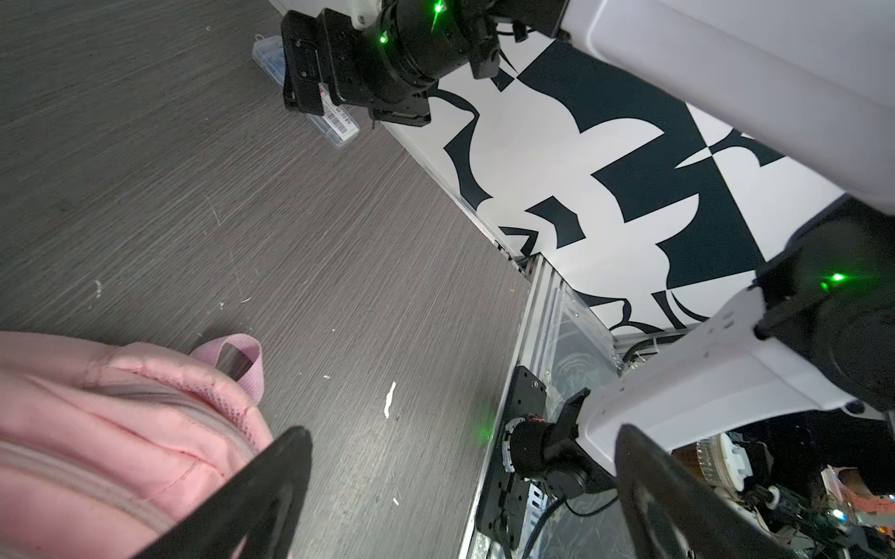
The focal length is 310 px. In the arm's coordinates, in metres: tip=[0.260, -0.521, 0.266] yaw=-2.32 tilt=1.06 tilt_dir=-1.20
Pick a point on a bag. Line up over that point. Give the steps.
Bag: pixel (128, 427)
Where the gripper would land: (277, 435)
Gap right in the picture ≈ -0.088 m
Gap up in the picture ≈ 0.007 m
Picture right, in the arm's axes = (cos(yaw), sin(yaw)) = (cos(-2.32), sin(-2.32)) = (-0.681, -0.732)
Picture up, in the arm's axes = (-sin(yaw), cos(yaw)) = (0.732, -0.681)
Move = gap right × picture right + gap up × picture up = -0.088 × (-0.681, -0.732) + 0.007 × (0.732, -0.681) = (0.065, 0.060) m
New position = tip + move = (0.260, -0.521) + (0.065, 0.060) = (0.325, -0.461) m
Length of the move = √(0.065² + 0.060²) = 0.088 m
Lined up already (within 0.02 m)? 0.088 ≥ 0.02, so no
